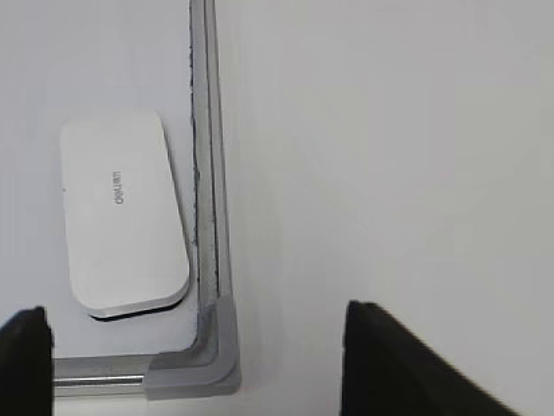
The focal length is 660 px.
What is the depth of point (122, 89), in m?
0.438
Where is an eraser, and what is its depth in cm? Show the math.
Pixel: (124, 211)
Edges: (65, 226), (178, 204)
Apparent size = √((178 - 65)² + (226 - 204)²) = 115 px
True size ≈ 6.4 cm
Depth = focal length · true size / apparent size = 660 · 6.4 / 115 = 36.7 cm
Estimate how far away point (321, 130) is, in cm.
41.6
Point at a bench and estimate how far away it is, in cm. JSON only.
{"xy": [412, 116], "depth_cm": 41.9}
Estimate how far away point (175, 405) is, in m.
0.323
